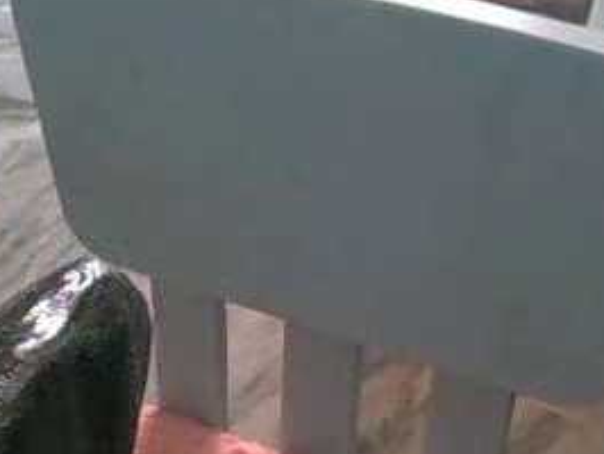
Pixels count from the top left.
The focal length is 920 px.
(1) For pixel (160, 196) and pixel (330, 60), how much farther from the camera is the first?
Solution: 3.4 inches.
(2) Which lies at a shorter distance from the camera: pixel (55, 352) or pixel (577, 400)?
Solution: Pixel (55, 352).
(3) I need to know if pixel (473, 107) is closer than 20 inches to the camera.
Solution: Yes.
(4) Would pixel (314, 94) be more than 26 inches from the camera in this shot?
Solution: No.
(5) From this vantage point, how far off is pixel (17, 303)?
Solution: 3.4 inches.
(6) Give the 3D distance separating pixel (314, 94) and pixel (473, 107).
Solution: 3.2 inches.
